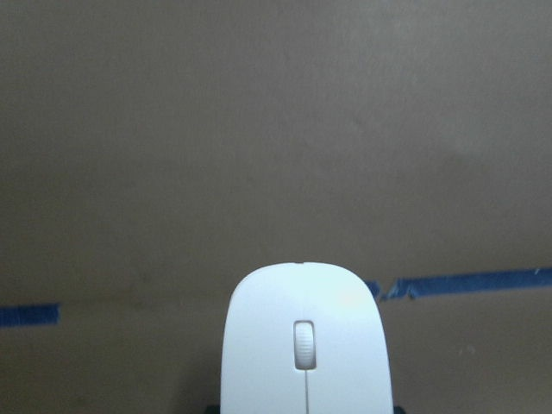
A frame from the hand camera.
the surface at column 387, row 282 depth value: 21.1 centimeters
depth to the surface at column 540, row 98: 22.9 centimeters
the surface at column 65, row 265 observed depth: 20.4 centimeters
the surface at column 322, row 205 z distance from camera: 21.5 centimeters
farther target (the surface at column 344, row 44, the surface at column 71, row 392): the surface at column 344, row 44
